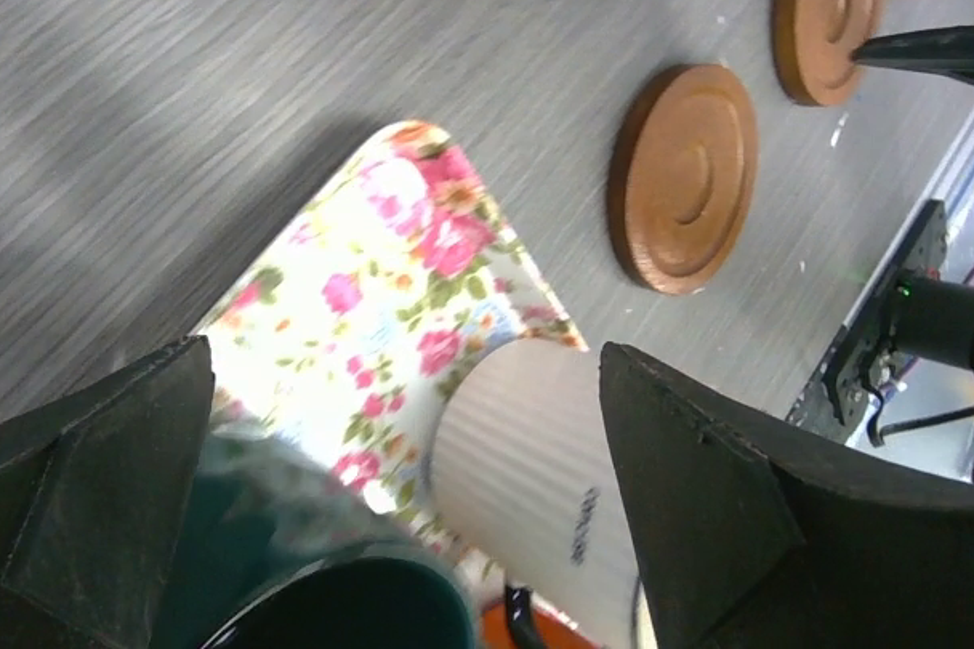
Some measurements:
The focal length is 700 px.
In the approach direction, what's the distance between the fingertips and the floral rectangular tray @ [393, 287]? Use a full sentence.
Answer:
Measured along the approach axis, the fingertips are short of the floral rectangular tray @ [393, 287] by 6.6 centimeters.
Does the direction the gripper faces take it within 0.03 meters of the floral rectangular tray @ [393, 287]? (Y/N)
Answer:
N
